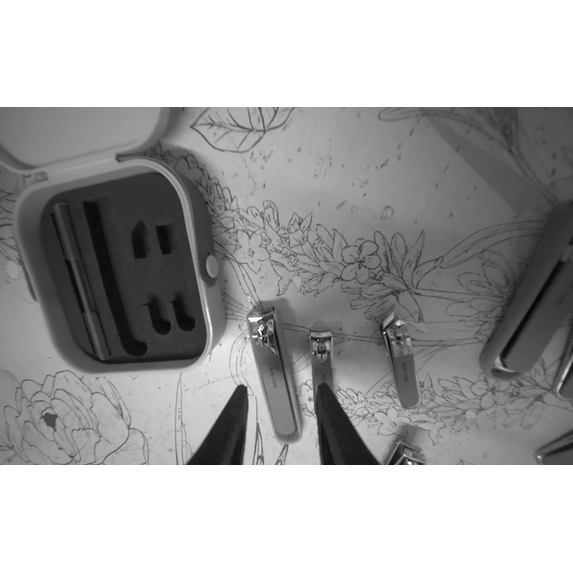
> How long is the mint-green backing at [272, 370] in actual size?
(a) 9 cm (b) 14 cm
a
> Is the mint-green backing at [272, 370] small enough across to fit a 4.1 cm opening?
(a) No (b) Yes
b
